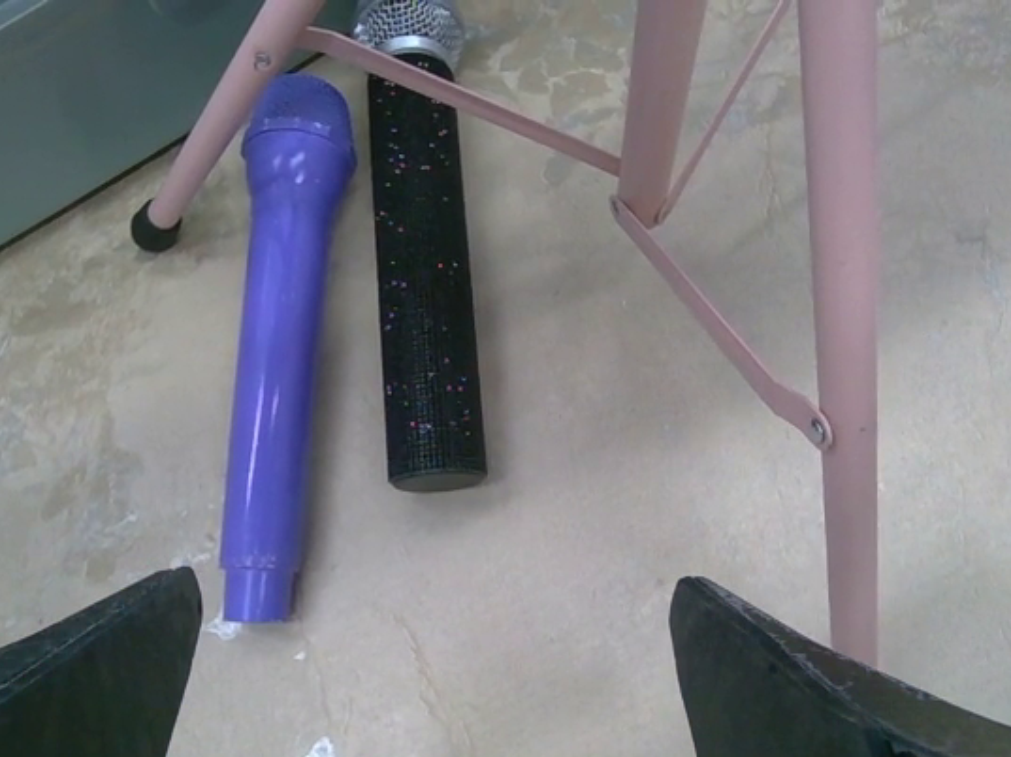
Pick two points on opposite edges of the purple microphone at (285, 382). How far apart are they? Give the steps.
True span ≈ 23.3 cm
Opposite edges: (272, 622), (303, 73)
Span in pixels = √((303 − 272)² + (622 − 73)²) = 550 px
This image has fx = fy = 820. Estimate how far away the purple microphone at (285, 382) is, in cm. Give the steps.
Depth = focal length × true span ÷ span in pixels = 820 × 23.3 ÷ 550 = 34.7 cm
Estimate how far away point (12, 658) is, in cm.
9.9
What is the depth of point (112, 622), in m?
0.113
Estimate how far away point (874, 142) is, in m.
0.164
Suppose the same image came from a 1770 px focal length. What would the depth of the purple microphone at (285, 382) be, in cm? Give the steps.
Depth = focal length × true span ÷ span in pixels = 1770 × 23.3 ÷ 550 = 75.0 cm
